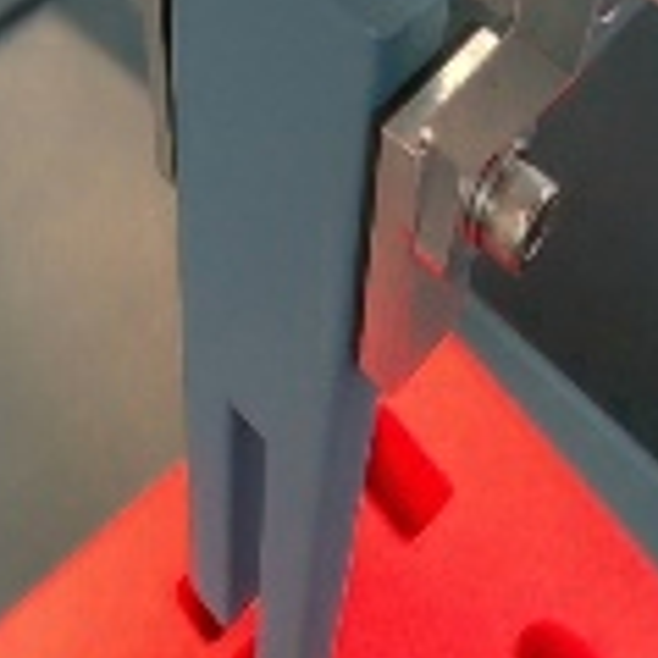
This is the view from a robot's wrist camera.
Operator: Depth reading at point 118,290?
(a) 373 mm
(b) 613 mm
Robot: (a) 373 mm
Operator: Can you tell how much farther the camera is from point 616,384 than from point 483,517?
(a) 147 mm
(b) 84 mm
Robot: (b) 84 mm
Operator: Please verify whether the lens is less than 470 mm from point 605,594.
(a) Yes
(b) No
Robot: (a) Yes
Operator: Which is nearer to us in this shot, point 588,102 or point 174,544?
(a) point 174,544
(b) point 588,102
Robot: (a) point 174,544
